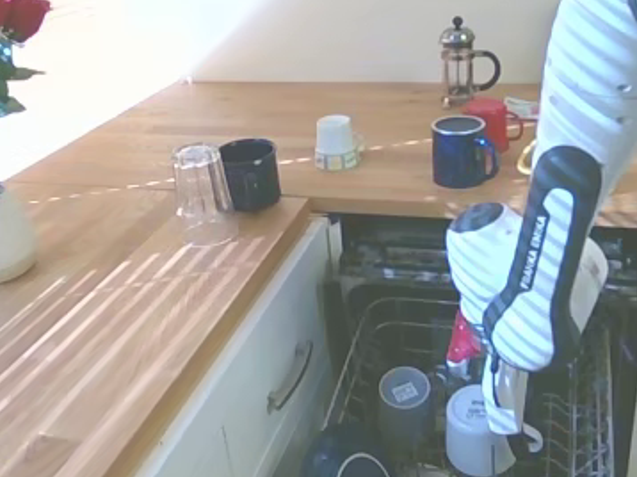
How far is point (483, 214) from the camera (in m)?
0.813
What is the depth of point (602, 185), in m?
0.637
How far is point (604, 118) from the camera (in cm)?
63.6
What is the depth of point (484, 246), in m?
0.794
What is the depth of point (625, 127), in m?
0.637
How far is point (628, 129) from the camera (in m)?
0.638
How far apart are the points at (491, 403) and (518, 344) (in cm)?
14.0
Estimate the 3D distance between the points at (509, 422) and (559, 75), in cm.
41.9
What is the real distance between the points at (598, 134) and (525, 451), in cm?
47.7
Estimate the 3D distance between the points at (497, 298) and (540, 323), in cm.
12.1
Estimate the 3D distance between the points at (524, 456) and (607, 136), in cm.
49.0
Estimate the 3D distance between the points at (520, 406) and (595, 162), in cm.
36.6
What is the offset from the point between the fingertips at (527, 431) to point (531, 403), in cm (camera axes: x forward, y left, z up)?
2.7, -1.2, 3.0
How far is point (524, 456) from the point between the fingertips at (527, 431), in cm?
4.9
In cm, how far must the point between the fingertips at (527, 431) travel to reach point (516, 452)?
5.3
